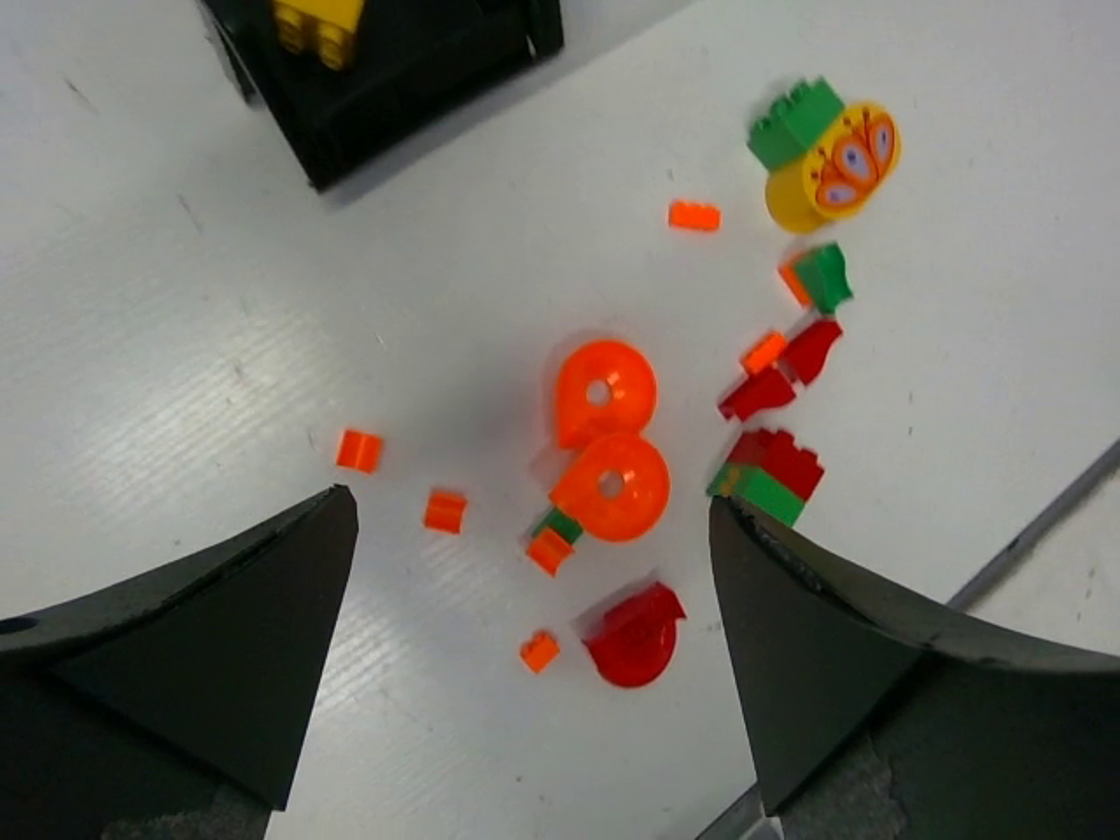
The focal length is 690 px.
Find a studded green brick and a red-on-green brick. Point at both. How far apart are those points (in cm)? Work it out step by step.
Studded green brick: pixel (797, 123), depth: about 31.4 cm
Red-on-green brick: pixel (769, 478), depth: about 31.5 cm
Difference in the image plane: about 16.4 cm
Depth difference = 31.5 - 31.4 = 0.1 cm
Straight-line distance = sqrt(difference in the image plane^2 + depth difference^2) = sqrt(16.4^2 + 0.1^2) = 16.4 cm
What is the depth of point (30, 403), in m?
0.26
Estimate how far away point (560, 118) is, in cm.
31.4
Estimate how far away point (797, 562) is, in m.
0.10
